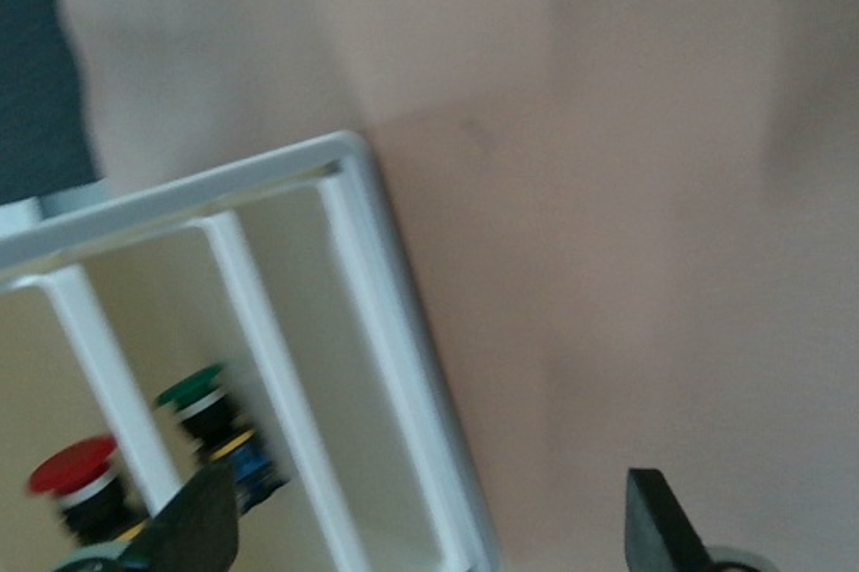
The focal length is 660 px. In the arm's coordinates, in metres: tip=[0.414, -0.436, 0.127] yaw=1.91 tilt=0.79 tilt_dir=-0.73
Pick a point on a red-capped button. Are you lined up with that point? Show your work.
Red-capped button: pixel (79, 465)
Going straight down, the gripper lands at: (676, 301)
Error right in the image ≈ -0.199 m
Error up in the image ≈ -0.086 m
Image right, in the arm's axes = (cos(yaw), sin(yaw)) = (cos(1.91), sin(1.91)) = (-0.333, 0.943)
Image up, in the arm's axes = (-sin(yaw), cos(yaw)) = (-0.943, -0.333)
Move = error right × image right + error up × image up = -0.199 × (-0.333, 0.943) + (-0.086) × (-0.943, -0.333) = (0.147, -0.159) m
New position = tip + move = (0.414, -0.436) + (0.147, -0.159) = (0.561, -0.595) m
Distance to move = √(0.147² + (-0.159)²) = 0.217 m
Lined up (within 0.02 m)? 0.217 ≥ 0.02, so no
